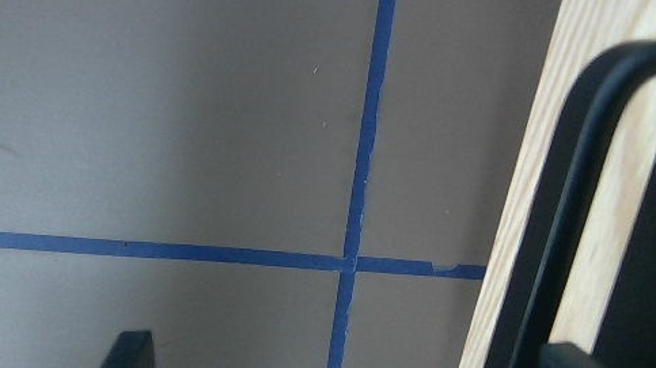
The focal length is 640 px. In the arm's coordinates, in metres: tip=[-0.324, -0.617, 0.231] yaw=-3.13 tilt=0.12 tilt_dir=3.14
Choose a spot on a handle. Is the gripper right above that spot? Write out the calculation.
Handle: at (558, 222)
Spot straight below the gripper: (279, 178)
Offset right in the picture: about 0.041 m
Offset up in the picture: about 0.037 m (as if seen from straight overhead; perspective puts the point's pixel below the landing spot)
Picture right, in the arm's axes = (cos(yaw), sin(yaw)) = (cos(-3.13), sin(-3.13)) = (-1.000, -0.012)
Picture up, in the arm's axes = (-sin(yaw), cos(yaw)) = (0.012, -1.000)
Move = offset right * picture right + offset up * picture up = 0.041 * (-1.000, -0.012) + 0.037 * (0.012, -1.000) = (-0.041, -0.037) m
New position = tip + move = (-0.324, -0.617) + (-0.041, -0.037) = (-0.365, -0.654) m
Distance to move = sqrt((-0.041)^2 + (-0.037)^2) = 0.055 m
Lined up (within 0.02 m)? 0.055 >= 0.02, so no
